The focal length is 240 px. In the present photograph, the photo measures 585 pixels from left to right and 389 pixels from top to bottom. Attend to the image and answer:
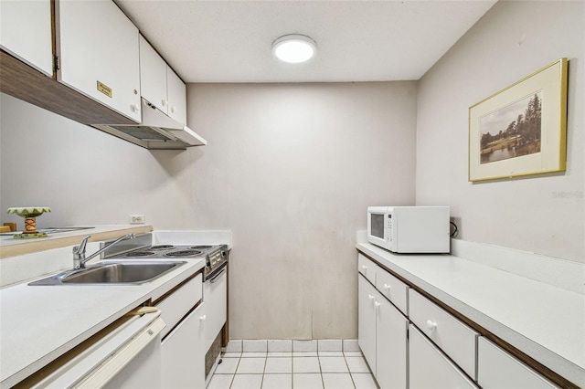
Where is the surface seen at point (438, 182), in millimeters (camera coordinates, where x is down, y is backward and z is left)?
(-94, -1845, -1114)

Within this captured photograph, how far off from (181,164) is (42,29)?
1278 mm

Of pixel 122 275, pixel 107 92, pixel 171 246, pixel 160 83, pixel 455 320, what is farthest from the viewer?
pixel 171 246

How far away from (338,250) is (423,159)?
107 cm

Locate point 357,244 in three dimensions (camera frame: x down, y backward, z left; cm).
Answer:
(43, -209, -57)

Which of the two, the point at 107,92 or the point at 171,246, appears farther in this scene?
the point at 171,246

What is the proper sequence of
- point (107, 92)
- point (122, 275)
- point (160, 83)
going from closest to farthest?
1. point (107, 92)
2. point (122, 275)
3. point (160, 83)

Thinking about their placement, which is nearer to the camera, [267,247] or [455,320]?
[455,320]

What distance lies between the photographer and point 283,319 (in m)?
2.14

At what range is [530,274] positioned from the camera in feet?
3.59

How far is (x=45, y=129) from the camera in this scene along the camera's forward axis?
6.71 feet

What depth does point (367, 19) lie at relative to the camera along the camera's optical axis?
1403 mm

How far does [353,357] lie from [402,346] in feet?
3.17

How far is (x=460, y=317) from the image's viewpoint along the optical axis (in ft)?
2.85

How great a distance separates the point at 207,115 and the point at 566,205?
7.66ft

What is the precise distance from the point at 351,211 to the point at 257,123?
115 cm

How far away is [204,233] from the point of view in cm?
213

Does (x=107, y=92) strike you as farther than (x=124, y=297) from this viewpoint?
Yes

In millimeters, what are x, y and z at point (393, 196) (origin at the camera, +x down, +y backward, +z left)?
(20, -2164, -905)

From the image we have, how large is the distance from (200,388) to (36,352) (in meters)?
1.19

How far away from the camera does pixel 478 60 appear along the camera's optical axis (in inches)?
56.8

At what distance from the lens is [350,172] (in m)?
2.15

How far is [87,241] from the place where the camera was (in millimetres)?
1389
